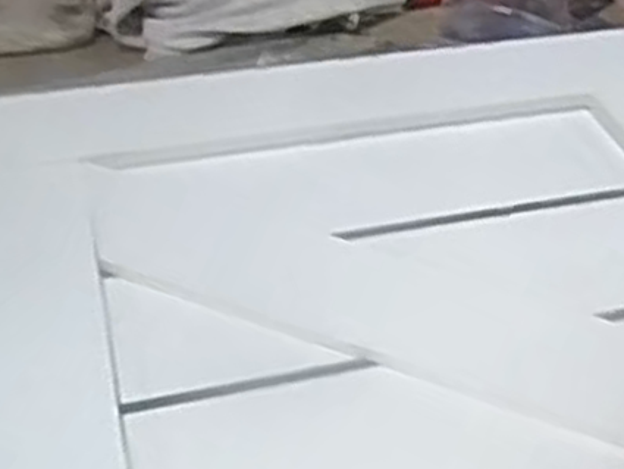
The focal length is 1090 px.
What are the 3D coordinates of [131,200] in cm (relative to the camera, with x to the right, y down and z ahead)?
(-4.8, -0.9, 30.0)

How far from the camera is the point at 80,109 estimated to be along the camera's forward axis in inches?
13.13

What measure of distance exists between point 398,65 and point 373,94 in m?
0.019

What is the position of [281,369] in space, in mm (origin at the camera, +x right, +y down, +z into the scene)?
(-7, 30, 247)

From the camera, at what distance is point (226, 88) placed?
34.4 cm

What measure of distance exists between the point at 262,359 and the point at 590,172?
120mm

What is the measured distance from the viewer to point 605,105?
341 mm

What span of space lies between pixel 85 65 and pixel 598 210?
2.030ft

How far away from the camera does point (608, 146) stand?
322 mm

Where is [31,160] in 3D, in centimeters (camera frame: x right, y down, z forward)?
(-7.6, -2.0, 31.2)

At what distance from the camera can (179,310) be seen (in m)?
0.266

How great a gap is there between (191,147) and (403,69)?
0.079m

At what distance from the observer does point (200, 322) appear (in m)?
0.261

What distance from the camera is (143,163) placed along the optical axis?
0.313 metres

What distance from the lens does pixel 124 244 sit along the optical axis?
0.935ft

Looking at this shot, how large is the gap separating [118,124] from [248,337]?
3.94 inches

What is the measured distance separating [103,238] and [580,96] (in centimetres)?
15.8

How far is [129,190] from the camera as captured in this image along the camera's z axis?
303mm
